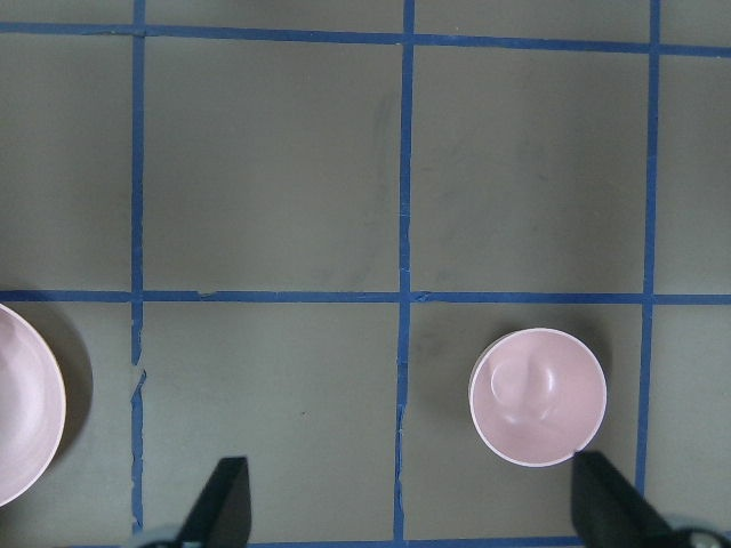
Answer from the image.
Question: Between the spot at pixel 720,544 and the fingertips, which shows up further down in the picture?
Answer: The spot at pixel 720,544

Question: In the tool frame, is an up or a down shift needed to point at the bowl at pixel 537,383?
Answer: Down

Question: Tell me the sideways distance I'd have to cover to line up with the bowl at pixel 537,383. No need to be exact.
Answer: Right 6 in

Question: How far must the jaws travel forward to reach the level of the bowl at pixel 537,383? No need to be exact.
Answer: 13 in

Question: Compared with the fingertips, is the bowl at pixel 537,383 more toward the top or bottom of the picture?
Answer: Top

